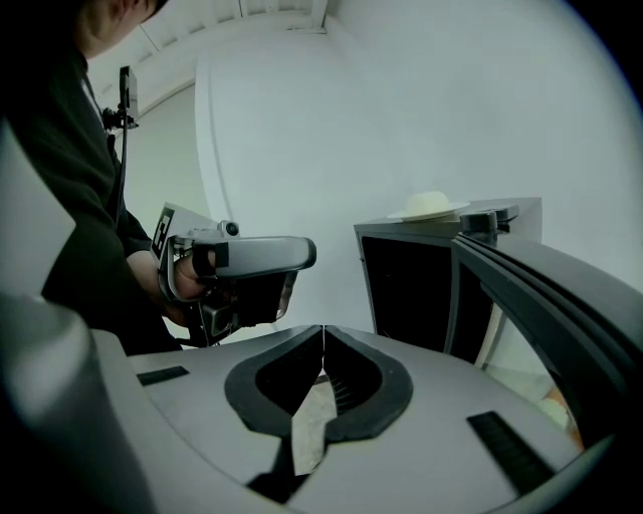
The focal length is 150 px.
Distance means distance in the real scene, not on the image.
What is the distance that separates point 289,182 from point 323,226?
276 mm

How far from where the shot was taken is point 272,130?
0.634 m

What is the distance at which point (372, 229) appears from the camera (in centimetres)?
35.6

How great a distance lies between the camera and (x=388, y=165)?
73.3 centimetres

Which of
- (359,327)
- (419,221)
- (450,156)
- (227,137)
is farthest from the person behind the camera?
(359,327)

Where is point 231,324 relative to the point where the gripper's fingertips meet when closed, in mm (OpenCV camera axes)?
(-95, 26, 38)

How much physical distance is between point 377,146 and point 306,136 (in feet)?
1.265

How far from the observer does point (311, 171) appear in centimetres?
70.0

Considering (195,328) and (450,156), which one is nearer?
(195,328)

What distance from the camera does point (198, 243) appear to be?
0.103m

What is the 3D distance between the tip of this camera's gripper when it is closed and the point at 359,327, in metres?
0.928

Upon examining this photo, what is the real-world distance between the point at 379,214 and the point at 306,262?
77.7cm

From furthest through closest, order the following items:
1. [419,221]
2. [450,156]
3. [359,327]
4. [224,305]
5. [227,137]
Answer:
[359,327], [227,137], [450,156], [419,221], [224,305]

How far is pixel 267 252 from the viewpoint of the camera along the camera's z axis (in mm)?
102

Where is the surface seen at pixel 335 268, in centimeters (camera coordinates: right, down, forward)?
(6.1, 7.9, 80.6)

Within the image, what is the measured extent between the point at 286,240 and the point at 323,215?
67.0cm

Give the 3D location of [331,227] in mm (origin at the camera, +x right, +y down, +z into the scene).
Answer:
(38, -135, 763)

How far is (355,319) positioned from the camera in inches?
34.80

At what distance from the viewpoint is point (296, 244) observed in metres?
0.104

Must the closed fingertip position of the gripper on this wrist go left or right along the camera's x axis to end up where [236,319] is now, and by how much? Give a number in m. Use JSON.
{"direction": "left", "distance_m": 0.090}

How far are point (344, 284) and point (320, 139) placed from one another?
793mm

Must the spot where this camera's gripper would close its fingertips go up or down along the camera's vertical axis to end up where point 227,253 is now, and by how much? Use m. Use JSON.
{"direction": "up", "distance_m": 0.053}

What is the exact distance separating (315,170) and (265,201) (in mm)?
294

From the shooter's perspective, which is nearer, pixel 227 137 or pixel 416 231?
pixel 416 231

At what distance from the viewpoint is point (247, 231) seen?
709mm

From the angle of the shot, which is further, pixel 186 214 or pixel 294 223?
pixel 294 223

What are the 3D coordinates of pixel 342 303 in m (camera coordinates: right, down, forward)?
(0.107, 0.290, 0.851)
